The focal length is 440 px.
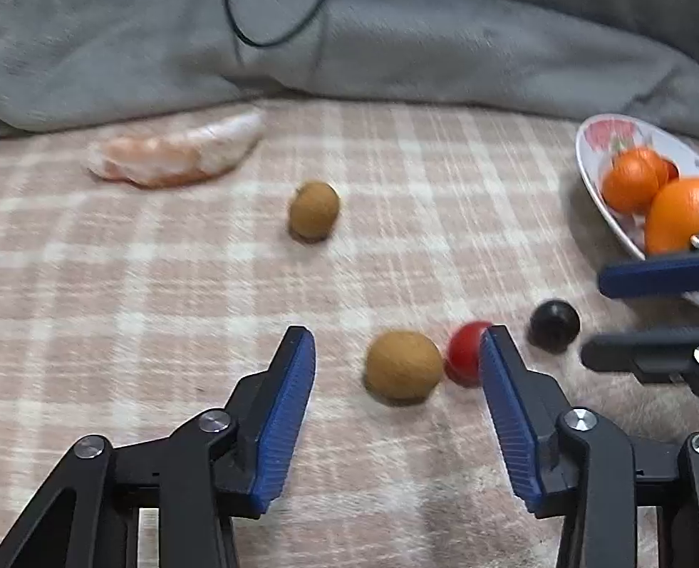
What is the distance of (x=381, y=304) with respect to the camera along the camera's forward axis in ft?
0.645

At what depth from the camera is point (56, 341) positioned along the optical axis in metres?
0.160

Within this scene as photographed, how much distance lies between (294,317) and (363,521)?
0.089m

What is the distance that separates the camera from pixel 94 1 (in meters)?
0.207

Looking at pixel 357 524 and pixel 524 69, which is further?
pixel 524 69

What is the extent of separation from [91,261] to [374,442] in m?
0.151

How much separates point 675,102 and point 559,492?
1.447 ft

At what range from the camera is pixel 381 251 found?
21.3 cm

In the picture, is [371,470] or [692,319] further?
[692,319]

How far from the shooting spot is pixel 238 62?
24.2 cm

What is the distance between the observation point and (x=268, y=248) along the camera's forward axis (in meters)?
0.205

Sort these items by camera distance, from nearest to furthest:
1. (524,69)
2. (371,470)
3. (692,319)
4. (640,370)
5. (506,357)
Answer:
(506,357)
(640,370)
(371,470)
(692,319)
(524,69)

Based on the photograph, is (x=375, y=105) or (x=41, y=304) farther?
(x=375, y=105)

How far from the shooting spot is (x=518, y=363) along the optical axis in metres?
0.101

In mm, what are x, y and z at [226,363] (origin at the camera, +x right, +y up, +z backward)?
(-50, -33, -170)

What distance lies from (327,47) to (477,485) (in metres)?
0.252

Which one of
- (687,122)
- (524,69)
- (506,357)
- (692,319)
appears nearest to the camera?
(506,357)

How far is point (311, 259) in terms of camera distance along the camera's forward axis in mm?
206

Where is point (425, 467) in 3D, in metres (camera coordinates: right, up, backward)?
(0.027, -0.070, -0.155)

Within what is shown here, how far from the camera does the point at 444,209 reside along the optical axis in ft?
0.775

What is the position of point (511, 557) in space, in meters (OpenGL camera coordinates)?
(0.057, -0.107, -0.135)

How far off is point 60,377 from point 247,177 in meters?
0.140

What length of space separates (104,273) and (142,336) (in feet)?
0.130
